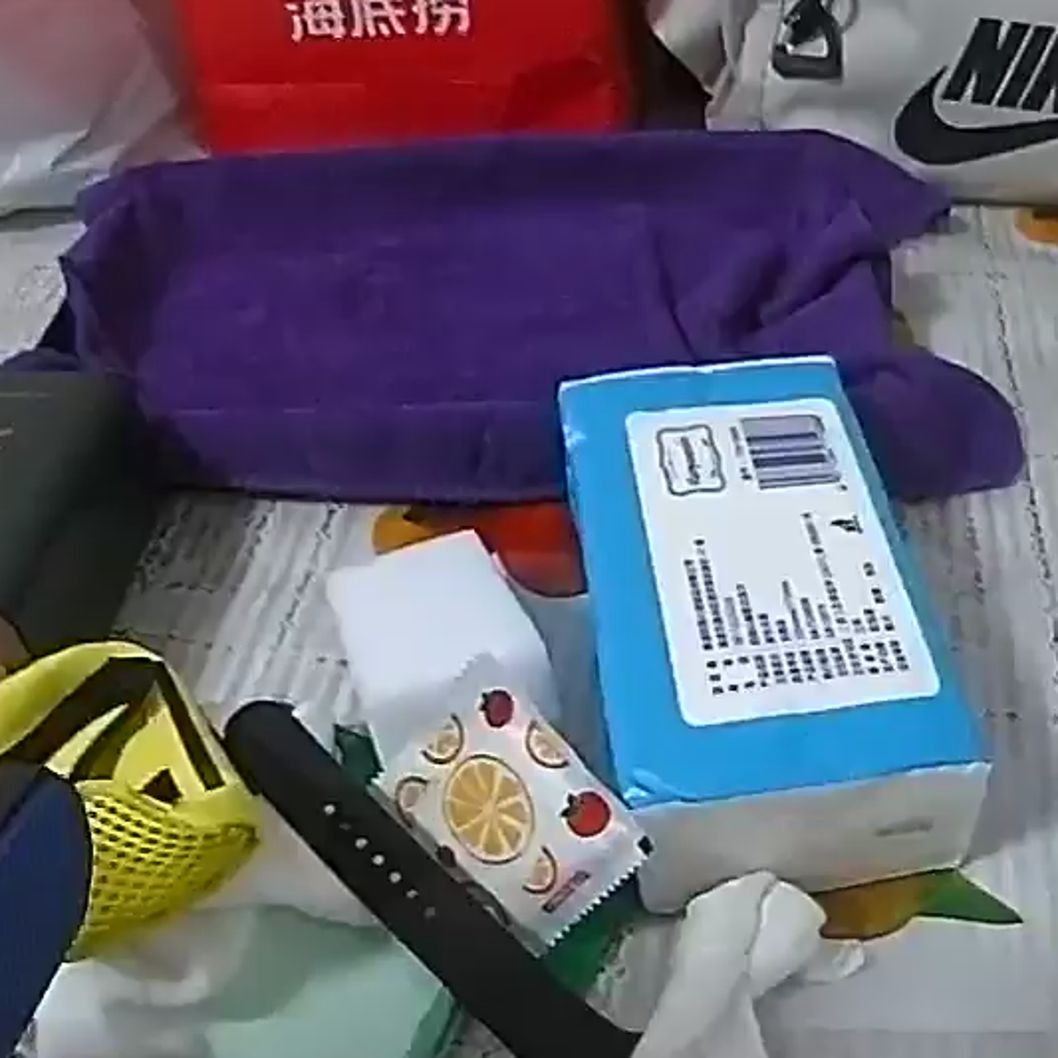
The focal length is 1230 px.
### If a tool sweeps the blue tissue pack rightward in the camera image, does the blue tissue pack get closer to the fruit-print packet at (487, 787)?
no

### If a lid made to fit the blue tissue pack were put over the fruit-print packet at (487, 787), would it be too small?
no

### The arm nudges the fruit-print packet at (487, 787) directly toward the blue tissue pack. In which image direction does the fruit-print packet at (487, 787) move, right or left?
right

### Which way must the camera pan, left or right, for the purple towel at (344, 322) to arrive at the middle of the frame?
left

### If a gripper can open just wide enough to grasp the blue tissue pack, can it open wide enough to grasp the fruit-print packet at (487, 787)?
yes

